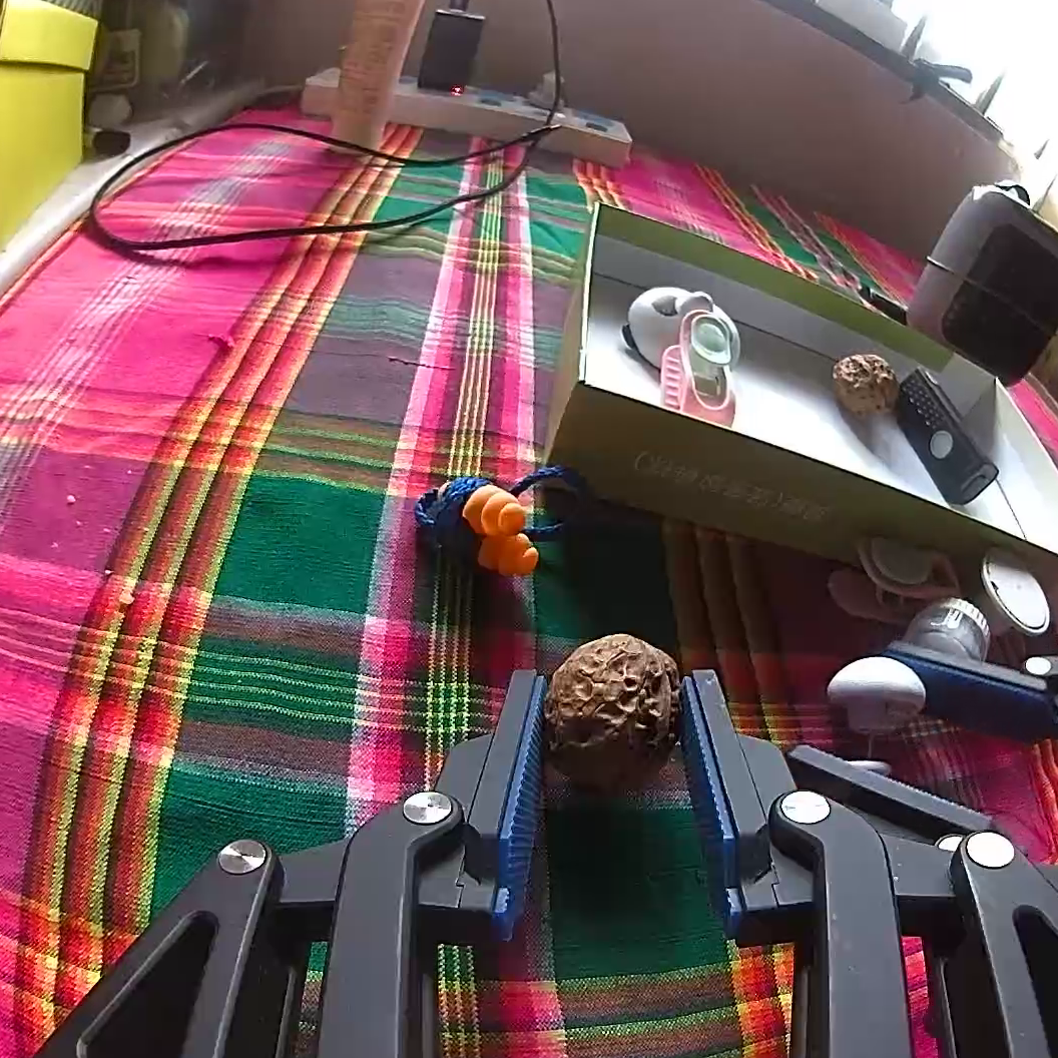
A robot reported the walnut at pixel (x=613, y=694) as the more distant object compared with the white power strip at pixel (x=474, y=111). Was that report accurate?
No.
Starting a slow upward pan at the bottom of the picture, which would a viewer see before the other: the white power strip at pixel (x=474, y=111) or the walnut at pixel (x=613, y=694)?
The walnut.
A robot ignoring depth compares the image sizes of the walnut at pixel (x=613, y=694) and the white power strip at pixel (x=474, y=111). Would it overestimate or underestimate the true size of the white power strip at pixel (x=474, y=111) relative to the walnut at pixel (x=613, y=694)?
Underestimate.
